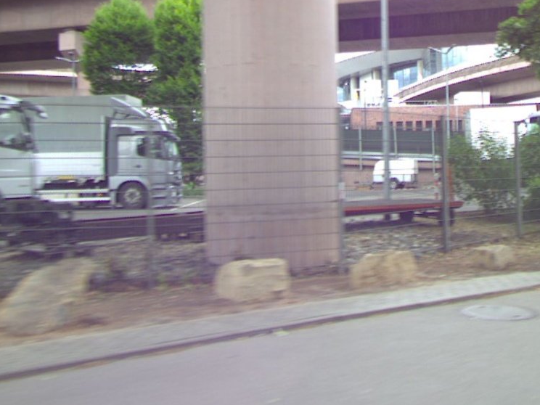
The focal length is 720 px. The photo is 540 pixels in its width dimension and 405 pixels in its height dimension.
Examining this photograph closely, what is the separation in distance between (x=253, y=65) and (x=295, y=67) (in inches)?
22.5

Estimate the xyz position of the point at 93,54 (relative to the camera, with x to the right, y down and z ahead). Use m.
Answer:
(-9.67, -7.87, 39.84)

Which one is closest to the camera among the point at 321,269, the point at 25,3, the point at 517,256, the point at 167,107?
the point at 167,107

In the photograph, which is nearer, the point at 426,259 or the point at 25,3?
the point at 426,259

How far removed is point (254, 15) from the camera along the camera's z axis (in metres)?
9.72

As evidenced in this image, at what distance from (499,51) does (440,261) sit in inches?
249

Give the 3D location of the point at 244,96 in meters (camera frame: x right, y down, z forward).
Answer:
(-0.33, -1.40, 9.80)

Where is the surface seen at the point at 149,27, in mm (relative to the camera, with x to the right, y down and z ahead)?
(-6734, -9499, 40435)

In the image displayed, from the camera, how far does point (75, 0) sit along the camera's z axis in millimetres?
52785

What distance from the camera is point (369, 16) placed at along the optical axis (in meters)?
57.4

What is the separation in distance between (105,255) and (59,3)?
47.2 meters

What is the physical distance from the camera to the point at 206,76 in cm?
1039

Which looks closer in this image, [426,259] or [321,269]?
[321,269]

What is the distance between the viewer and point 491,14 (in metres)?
53.4

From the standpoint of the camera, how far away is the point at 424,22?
55.6 metres

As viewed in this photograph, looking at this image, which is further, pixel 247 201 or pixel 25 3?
pixel 25 3

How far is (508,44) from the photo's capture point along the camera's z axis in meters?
14.4

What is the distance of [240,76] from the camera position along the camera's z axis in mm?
9842

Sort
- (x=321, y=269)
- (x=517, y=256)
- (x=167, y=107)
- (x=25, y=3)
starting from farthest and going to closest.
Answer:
(x=25, y=3) > (x=517, y=256) > (x=321, y=269) > (x=167, y=107)

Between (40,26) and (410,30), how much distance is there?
28.5 metres

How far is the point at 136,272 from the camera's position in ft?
29.9

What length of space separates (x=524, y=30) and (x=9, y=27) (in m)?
49.7

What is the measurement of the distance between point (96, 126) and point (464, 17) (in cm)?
3571
